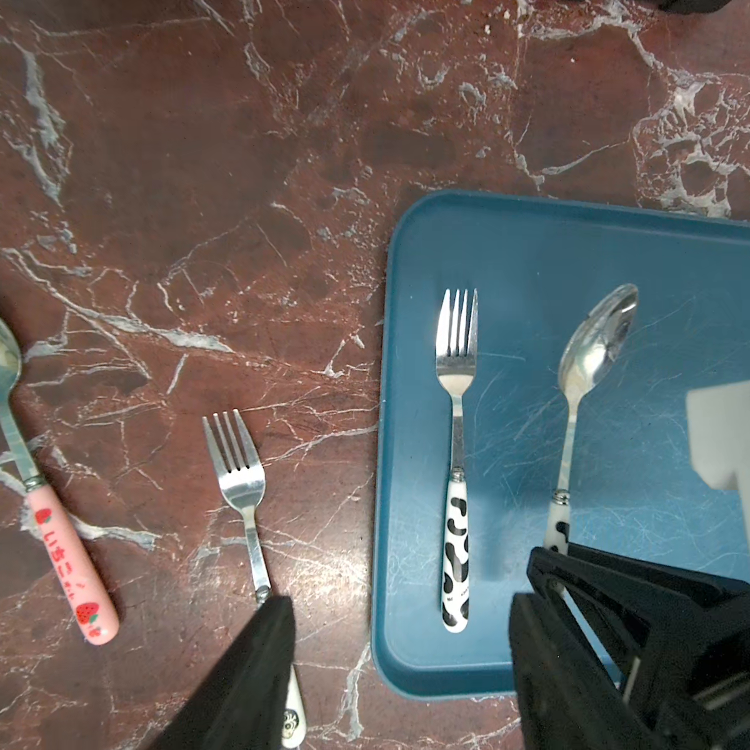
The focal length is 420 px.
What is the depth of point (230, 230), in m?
0.222
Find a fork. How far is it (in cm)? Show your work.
Pixel: (458, 316)
Edges: (456, 291), (456, 632)
Size in pixels = 632 − 291 = 341 px
Physical size ≈ 17.8 cm
Distance = focal length × physical size / size in pixels = 420 × 17.8 / 341 = 21.9 cm
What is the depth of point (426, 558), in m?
0.244
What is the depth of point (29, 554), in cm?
21.5
